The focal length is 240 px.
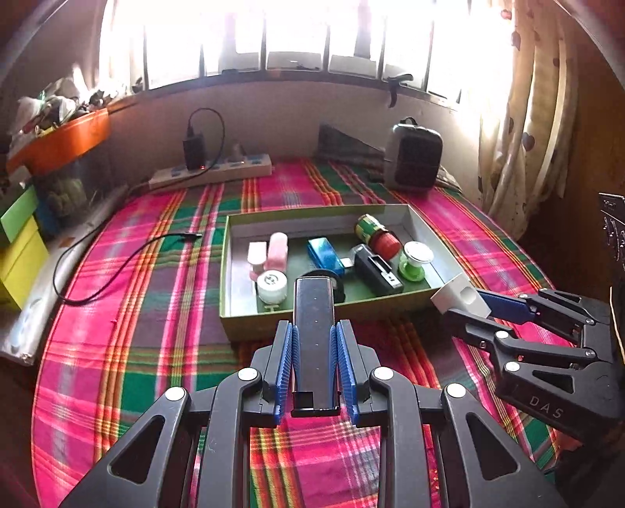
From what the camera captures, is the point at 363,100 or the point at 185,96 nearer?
the point at 185,96

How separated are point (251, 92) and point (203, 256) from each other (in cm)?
39.5

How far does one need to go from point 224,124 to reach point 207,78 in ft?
0.41

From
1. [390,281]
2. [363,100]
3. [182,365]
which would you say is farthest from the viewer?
[363,100]

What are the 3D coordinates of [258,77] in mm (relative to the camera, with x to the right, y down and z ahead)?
(-116, -406, 393)

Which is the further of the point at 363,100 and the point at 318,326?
the point at 363,100

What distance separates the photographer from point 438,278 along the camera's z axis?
0.26m

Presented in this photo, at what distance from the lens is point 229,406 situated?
0.06 metres

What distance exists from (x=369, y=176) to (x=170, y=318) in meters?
0.45

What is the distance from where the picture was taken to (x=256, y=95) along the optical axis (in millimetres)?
420

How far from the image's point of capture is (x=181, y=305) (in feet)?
0.70

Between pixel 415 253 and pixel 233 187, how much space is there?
1.075 feet

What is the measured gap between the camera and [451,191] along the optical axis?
484mm

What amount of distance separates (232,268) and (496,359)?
0.805 ft

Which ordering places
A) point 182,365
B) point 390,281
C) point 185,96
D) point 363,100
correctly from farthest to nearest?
point 363,100, point 185,96, point 390,281, point 182,365

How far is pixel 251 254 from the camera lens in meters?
0.23

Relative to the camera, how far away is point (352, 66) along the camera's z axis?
0.42 meters

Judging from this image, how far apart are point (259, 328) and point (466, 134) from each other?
2.560 ft

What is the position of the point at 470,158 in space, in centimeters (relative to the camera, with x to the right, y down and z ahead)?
(51.4, -34.7, 60.3)

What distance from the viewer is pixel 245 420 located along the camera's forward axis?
0.06 metres

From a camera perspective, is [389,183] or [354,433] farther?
[389,183]

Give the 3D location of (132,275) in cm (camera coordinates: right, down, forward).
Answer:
(-21.8, 1.2, 23.3)

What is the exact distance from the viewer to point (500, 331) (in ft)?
0.34
